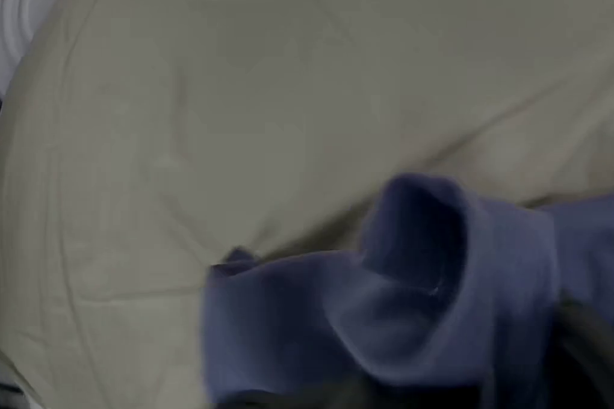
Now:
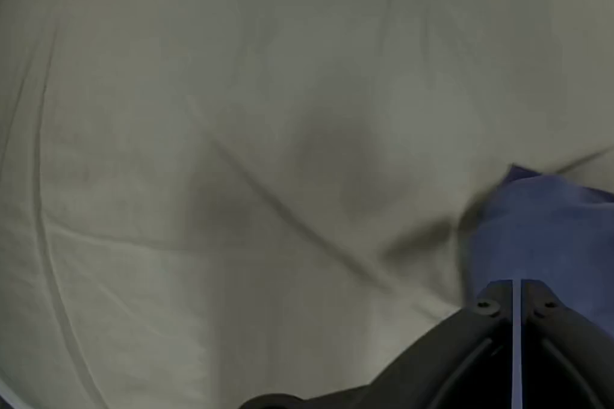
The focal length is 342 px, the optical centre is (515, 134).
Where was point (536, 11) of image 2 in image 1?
out of view
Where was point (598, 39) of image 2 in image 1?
out of view
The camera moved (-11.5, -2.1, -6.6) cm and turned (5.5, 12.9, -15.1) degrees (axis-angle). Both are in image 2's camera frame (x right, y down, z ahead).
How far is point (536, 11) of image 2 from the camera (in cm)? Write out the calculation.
Same point in image 1: out of view, so can't triangulate
Depth ~ 35.4 cm
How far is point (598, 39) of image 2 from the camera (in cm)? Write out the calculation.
Same point in image 1: out of view, so can't triangulate
Depth ~ 38.4 cm
